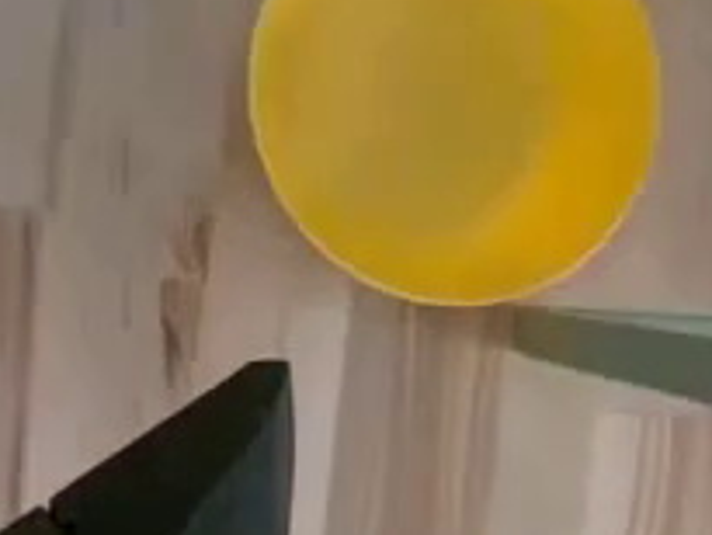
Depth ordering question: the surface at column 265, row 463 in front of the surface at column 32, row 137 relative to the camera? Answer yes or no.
yes
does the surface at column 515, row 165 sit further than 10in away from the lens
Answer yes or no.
yes
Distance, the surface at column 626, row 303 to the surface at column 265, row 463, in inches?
11.9in
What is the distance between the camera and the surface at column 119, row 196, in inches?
13.3in
